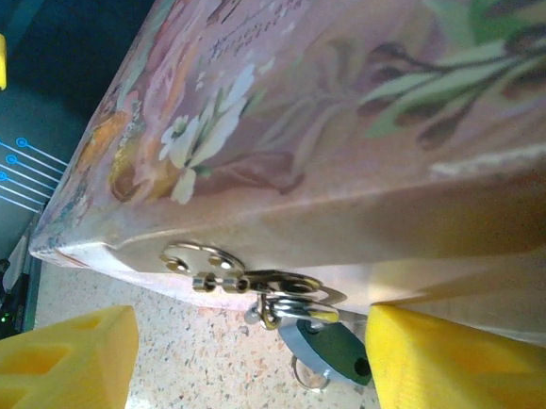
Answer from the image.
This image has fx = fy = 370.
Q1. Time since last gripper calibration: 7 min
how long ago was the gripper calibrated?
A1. 7 min ago

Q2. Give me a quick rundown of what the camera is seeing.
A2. A box with a painted floral design fills most of the view, with a metal clasp on its front edge. A dark greenish tag or lock-like piece and a ring hang near the clasp, above a speckled pale surface. Yellow gripper fingers show at the bottom, and the background at the left is dark.

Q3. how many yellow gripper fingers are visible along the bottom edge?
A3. Two yellow fingers are visible along the bottom edge.

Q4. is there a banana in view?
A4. No, no banana.

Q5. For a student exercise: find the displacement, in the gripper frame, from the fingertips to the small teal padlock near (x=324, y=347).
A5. 0.8 in to the right, 0.5 in down, 0.1 in forward

